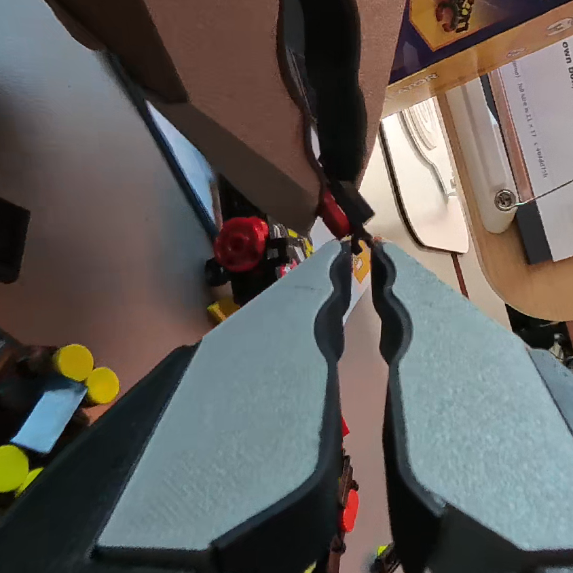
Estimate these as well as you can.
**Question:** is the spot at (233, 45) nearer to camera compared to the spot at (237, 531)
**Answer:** Nope

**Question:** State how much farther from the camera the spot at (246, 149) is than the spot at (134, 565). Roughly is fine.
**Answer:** Roughly 5 cm

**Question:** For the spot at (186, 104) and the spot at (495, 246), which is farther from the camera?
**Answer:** The spot at (495, 246)

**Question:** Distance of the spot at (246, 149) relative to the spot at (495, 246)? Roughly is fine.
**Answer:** Roughly 22 cm

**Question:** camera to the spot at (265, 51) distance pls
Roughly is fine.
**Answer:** Roughly 10 cm

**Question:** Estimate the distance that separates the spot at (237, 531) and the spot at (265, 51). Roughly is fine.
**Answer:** Roughly 8 cm

